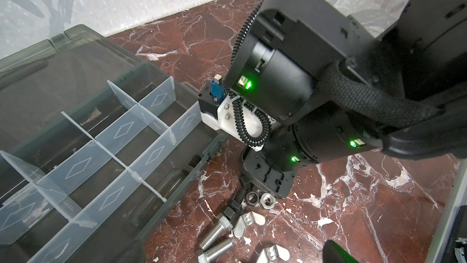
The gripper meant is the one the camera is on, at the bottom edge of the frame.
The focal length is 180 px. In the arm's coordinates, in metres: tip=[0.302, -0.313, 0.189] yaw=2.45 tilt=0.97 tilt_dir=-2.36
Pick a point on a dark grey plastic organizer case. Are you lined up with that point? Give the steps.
Dark grey plastic organizer case: at (90, 166)
Where the gripper would land if it went straight down: (217, 253)
Offset right in the picture: about -0.184 m
Offset up in the picture: about 0.103 m
Picture right, in the arm's axes = (cos(yaw), sin(yaw)) = (cos(2.45), sin(2.45)) = (-0.770, 0.638)
Picture up, in the arm's axes = (-sin(yaw), cos(yaw)) = (-0.638, -0.770)
Move = offset right * picture right + offset up * picture up = -0.184 * (-0.770, 0.638) + 0.103 * (-0.638, -0.770) = (0.076, -0.197) m
Target = tip + move = (0.302, -0.313) + (0.076, -0.197) = (0.378, -0.510) m
Distance to move = sqrt(0.076^2 + (-0.197)^2) = 0.211 m
Lined up (within 0.02 m)? 0.211 >= 0.02, so no
